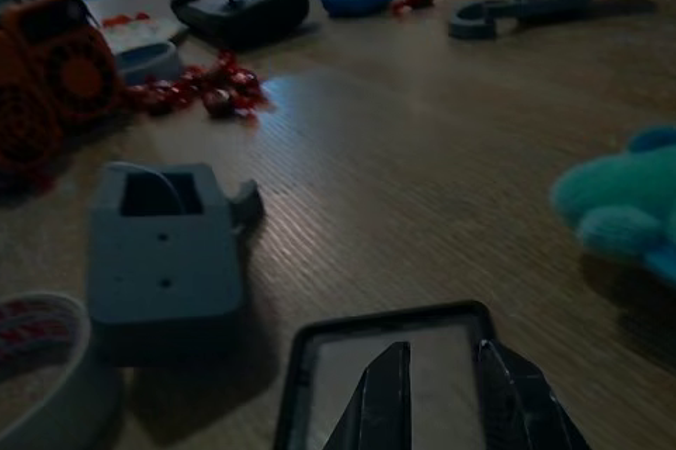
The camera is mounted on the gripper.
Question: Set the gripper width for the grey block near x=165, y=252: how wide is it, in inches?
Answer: 1.9 in

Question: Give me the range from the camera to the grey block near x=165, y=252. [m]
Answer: 0.185 m.

